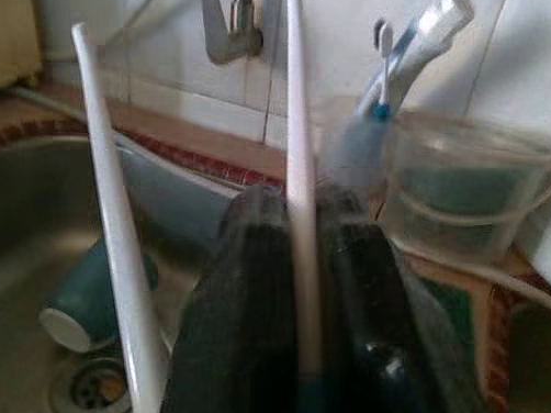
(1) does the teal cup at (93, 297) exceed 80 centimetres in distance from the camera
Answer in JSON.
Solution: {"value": false}
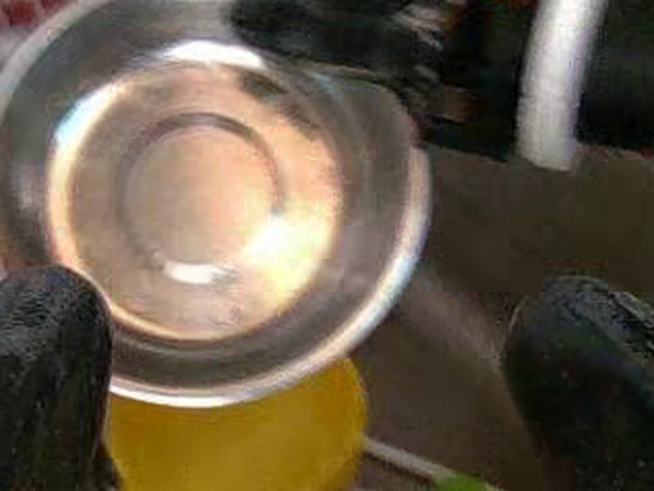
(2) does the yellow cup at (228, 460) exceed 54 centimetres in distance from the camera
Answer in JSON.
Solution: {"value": false}
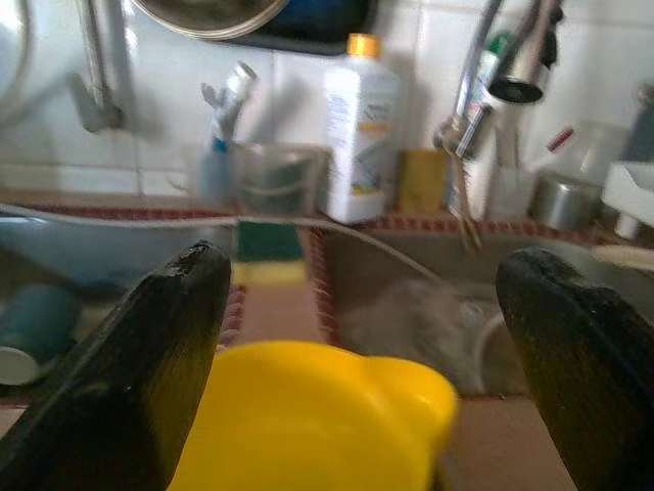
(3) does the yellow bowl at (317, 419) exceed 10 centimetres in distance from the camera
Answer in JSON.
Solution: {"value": true}
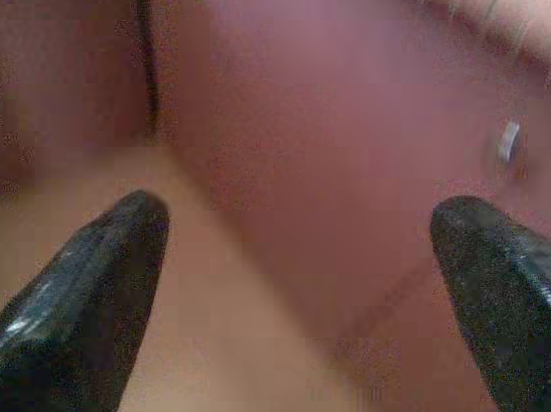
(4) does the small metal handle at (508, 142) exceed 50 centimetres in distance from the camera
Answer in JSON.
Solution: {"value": false}
